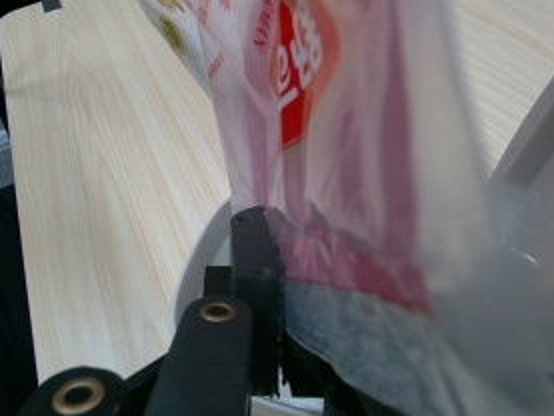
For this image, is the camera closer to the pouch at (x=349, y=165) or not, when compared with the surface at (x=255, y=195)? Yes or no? Yes.
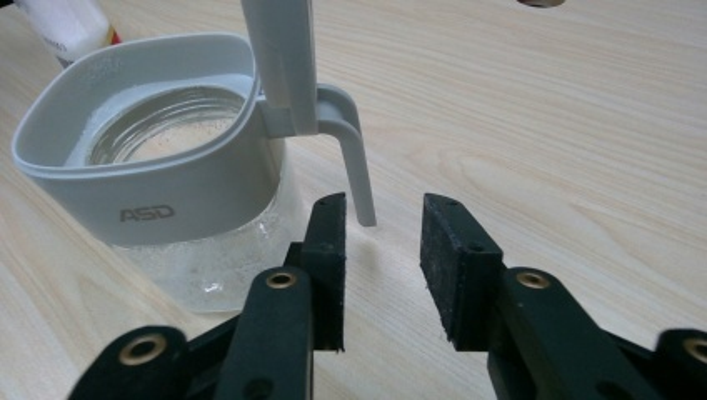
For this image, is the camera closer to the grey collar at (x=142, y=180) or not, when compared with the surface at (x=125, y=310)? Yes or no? Yes.
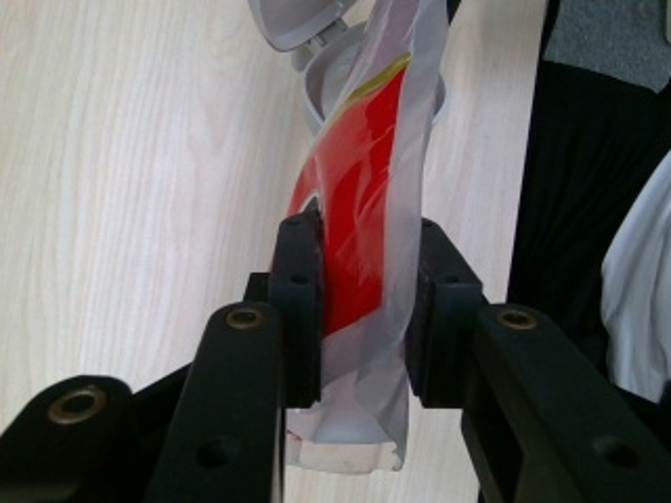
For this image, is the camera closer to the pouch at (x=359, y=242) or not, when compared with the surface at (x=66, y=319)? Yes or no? Yes.
